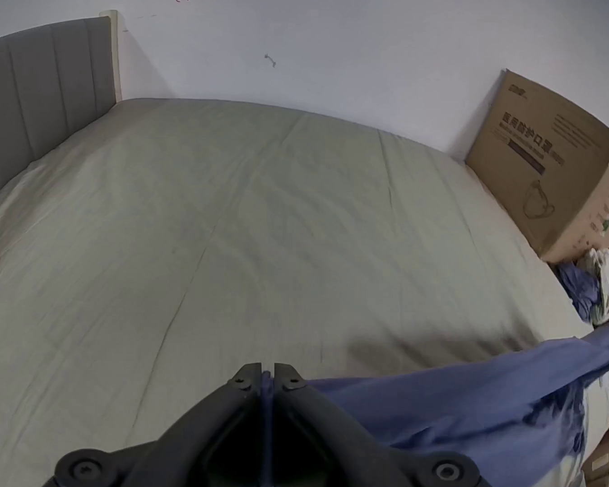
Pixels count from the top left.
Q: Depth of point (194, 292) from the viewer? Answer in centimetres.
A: 26.4 centimetres.
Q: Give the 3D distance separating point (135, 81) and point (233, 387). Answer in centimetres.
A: 111.8 centimetres.
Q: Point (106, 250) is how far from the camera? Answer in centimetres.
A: 26.7 centimetres.
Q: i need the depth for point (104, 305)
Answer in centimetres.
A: 21.8 centimetres.
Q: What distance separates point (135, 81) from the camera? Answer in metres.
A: 0.714 metres.
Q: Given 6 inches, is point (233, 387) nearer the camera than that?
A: Yes.
